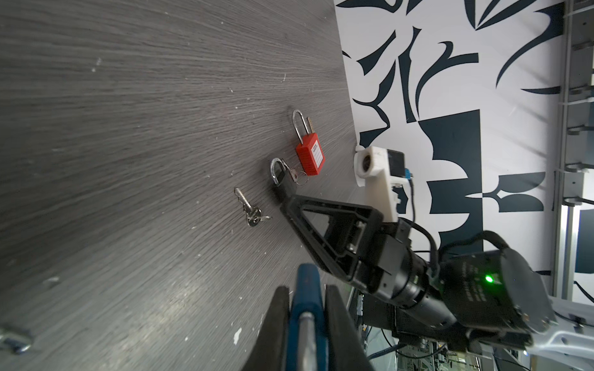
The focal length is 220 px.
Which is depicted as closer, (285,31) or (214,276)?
(214,276)

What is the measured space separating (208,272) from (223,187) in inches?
2.47

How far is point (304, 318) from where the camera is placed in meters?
0.07

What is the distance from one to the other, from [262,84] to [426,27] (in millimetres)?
498

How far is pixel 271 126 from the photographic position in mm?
251

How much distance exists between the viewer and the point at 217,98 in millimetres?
186

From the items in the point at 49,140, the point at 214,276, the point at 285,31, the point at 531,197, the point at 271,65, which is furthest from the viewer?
the point at 531,197

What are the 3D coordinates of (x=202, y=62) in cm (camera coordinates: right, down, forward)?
(-7.7, -9.4, 17.4)

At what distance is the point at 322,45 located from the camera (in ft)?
1.37

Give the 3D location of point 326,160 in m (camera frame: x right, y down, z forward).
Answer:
(0.055, -0.044, 0.390)

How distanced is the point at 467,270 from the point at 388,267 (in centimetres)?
7.3

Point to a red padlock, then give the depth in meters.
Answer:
(310,156), 0.292 meters

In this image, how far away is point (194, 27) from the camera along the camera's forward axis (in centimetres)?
17.0

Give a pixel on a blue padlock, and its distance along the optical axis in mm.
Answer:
(306, 276), 95 mm

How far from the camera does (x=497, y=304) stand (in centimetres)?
15.8

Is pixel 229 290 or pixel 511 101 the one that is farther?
pixel 511 101

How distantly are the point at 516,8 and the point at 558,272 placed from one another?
1.946 ft

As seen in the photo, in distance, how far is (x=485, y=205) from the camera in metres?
0.56

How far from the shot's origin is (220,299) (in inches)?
6.88
